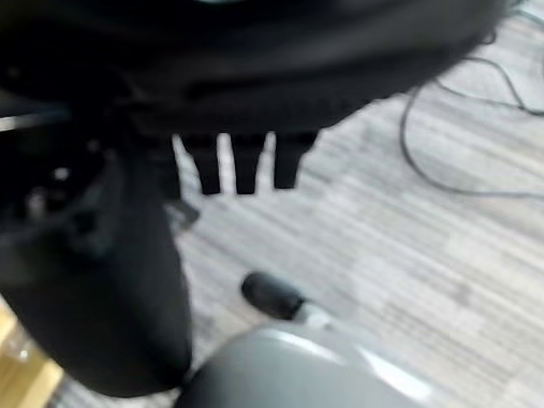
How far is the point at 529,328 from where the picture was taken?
542 millimetres

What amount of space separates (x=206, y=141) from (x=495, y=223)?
621 mm

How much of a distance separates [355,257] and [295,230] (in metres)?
0.11

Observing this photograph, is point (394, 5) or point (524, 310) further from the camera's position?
point (524, 310)

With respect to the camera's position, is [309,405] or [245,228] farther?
[245,228]

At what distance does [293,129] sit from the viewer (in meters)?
0.07

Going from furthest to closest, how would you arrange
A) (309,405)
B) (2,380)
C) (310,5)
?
(2,380) → (309,405) → (310,5)

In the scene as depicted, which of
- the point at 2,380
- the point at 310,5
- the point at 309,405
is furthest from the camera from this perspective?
the point at 2,380

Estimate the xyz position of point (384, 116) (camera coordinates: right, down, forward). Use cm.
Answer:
(21.0, -16.5, 62.5)

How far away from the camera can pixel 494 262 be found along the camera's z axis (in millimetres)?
563

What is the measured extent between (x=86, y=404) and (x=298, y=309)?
0.43 m

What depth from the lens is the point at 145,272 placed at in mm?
65

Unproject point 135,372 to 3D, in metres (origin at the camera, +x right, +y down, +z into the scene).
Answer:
(-0.033, 0.041, 0.078)

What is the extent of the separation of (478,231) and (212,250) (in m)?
0.45

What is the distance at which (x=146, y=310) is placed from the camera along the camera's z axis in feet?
0.22

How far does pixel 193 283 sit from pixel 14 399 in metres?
0.33

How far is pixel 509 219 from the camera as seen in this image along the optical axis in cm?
57.3

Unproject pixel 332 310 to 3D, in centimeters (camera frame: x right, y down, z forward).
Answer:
(10.1, 17.9, 56.4)

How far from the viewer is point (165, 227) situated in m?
0.07

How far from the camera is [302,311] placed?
1.735 feet

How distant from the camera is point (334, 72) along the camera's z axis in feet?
0.18

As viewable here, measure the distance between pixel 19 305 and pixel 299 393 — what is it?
0.08 metres

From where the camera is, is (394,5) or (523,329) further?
(523,329)
